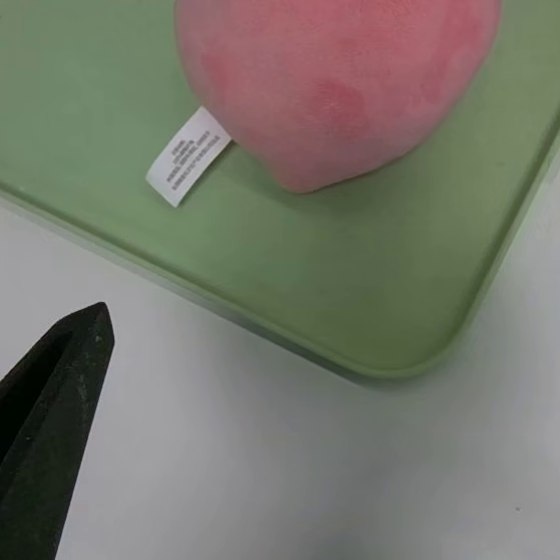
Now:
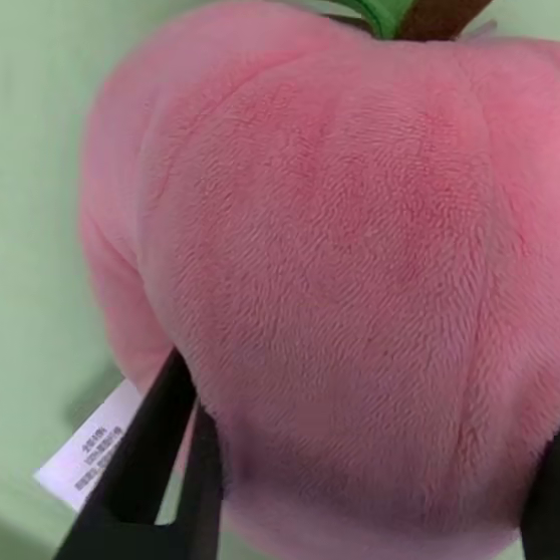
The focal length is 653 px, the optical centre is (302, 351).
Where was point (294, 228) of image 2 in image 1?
out of view
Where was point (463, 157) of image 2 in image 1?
out of view
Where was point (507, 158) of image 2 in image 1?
out of view
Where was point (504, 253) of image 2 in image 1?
out of view
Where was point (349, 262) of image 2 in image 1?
out of view
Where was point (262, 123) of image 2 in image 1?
out of view
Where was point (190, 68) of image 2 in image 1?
out of view
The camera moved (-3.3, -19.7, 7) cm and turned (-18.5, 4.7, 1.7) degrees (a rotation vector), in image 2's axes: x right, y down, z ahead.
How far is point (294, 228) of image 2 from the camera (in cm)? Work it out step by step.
Same point in image 1: out of view, so can't triangulate
Depth by eye ~ 8.9 cm
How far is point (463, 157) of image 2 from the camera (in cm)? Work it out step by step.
Same point in image 1: out of view, so can't triangulate
Depth by eye ~ 8.7 cm
